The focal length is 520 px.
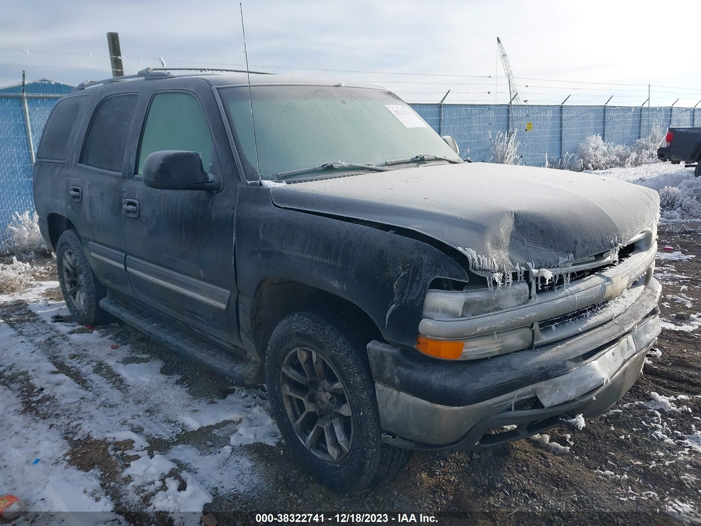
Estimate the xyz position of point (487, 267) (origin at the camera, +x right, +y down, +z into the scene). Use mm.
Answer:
(506, 17, 1932)

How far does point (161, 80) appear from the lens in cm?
364

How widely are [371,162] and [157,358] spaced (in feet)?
7.98

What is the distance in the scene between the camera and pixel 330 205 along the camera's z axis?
2408 millimetres

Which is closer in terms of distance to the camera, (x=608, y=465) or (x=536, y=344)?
(x=536, y=344)

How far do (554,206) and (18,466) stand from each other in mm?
3028

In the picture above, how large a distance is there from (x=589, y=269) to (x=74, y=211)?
4025 mm

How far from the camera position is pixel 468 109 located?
647 inches

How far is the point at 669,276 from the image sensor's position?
221 inches

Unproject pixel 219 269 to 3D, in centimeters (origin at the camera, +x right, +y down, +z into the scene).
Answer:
(-73, 4, 292)

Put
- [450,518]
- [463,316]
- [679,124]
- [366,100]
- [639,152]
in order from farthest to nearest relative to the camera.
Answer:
[679,124] → [639,152] → [366,100] → [450,518] → [463,316]

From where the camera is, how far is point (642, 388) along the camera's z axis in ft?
10.9

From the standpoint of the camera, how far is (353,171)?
3006 mm

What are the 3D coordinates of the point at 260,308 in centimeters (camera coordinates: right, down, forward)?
(-48, 24, 279)

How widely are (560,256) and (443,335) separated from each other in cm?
61

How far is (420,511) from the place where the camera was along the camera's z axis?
2.41 meters

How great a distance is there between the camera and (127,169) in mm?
3756

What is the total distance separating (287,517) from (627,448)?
70.9 inches

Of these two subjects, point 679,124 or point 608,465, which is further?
point 679,124

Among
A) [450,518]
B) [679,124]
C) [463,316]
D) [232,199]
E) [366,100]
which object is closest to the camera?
[463,316]

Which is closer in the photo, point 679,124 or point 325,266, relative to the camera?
point 325,266

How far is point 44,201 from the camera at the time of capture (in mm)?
4957

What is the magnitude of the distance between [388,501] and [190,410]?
151 centimetres
